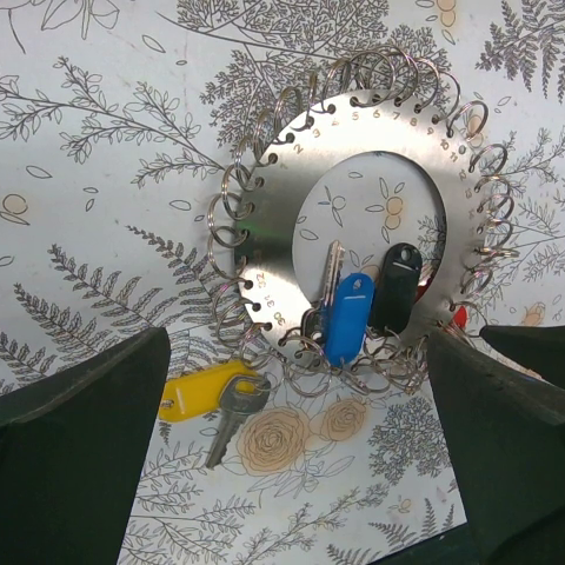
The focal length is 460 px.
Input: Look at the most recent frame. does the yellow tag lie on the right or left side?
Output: Left.
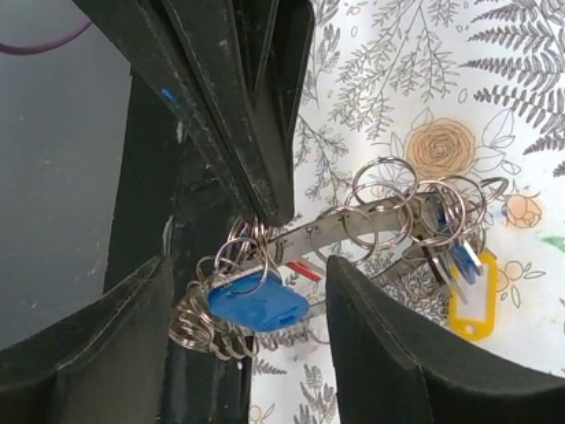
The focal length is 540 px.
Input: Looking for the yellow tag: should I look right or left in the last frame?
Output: Right.
